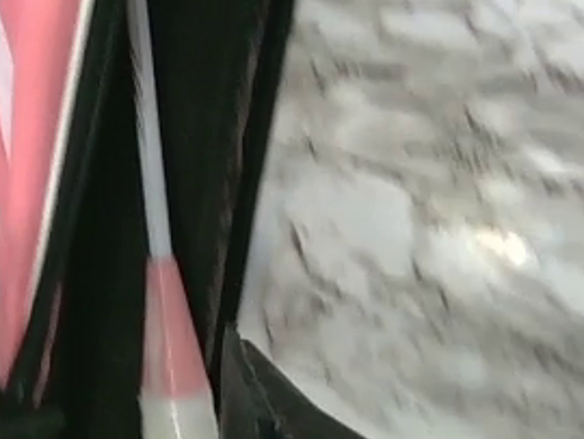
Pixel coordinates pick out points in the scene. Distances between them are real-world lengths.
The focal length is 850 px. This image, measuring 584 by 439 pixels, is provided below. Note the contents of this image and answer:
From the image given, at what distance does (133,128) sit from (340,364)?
0.10 m

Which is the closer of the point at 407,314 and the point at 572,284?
the point at 572,284

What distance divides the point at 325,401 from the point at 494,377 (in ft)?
0.18

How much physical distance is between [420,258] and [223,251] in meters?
0.06

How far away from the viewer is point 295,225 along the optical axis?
0.882 feet

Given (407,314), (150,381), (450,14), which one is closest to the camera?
(450,14)

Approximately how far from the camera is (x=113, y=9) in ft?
0.75

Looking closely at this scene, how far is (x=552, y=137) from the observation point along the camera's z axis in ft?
0.75

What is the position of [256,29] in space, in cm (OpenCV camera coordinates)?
(-1.1, -5.6, 25.4)

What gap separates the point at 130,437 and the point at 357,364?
0.298ft

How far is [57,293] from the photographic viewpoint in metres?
0.24

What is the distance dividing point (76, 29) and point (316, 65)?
0.07 meters

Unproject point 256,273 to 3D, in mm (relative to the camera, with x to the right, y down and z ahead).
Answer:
(-12, 18, 279)

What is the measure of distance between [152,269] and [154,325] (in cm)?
1.9

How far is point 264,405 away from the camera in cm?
11.0

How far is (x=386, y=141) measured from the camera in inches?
9.81

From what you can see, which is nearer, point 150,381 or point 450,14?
point 450,14

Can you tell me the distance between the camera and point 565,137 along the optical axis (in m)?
0.23

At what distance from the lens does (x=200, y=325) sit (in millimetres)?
281

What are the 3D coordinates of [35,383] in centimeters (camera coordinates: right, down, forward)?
(-8.0, 5.1, 25.4)

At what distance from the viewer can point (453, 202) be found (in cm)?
24.4

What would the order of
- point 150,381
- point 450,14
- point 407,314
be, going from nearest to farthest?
1. point 450,14
2. point 407,314
3. point 150,381
